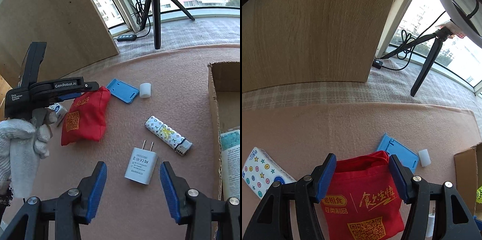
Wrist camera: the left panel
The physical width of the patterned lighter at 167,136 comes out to 0.02 metres.
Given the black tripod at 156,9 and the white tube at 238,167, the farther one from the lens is the black tripod.
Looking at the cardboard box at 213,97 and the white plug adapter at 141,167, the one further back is the white plug adapter.
